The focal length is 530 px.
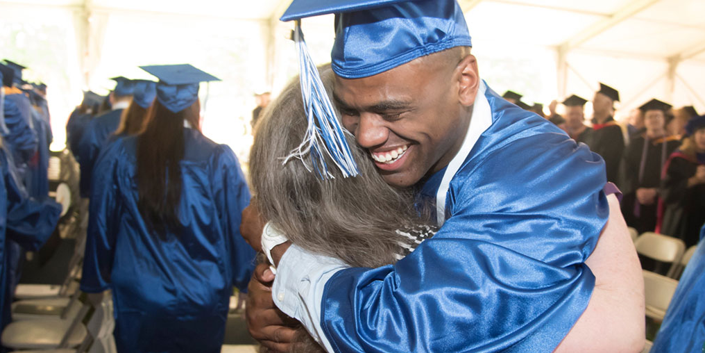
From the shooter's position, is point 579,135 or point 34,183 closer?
point 34,183

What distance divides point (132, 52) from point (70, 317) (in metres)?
10.1

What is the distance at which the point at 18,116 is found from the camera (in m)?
5.41

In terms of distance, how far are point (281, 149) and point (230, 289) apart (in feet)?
7.90

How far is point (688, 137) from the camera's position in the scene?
19.5ft

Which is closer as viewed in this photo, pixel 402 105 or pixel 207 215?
pixel 402 105

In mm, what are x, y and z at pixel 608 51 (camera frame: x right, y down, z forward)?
(6749, -3296, 13875)

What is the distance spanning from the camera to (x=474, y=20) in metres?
12.5

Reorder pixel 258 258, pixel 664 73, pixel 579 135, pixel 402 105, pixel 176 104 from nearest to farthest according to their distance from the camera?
pixel 402 105 < pixel 258 258 < pixel 176 104 < pixel 579 135 < pixel 664 73

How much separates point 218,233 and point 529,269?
8.55 feet

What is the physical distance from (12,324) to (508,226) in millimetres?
3437

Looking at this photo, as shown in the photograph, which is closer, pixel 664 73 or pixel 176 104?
pixel 176 104

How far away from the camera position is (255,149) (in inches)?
46.7

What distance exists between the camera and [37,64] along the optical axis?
39.4 ft

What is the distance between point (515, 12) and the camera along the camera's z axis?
12189 millimetres

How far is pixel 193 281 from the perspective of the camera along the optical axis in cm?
316

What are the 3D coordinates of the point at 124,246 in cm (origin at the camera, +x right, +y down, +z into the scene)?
(-133, 41, 314)

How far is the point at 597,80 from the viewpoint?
46.6 feet

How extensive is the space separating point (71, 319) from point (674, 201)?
232 inches

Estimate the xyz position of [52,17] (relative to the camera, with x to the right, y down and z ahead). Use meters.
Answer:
(-6.49, -3.43, 11.62)

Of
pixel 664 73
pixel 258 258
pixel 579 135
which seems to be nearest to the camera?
pixel 258 258

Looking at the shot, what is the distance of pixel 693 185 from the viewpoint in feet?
18.8

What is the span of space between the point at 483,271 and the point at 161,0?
1247cm
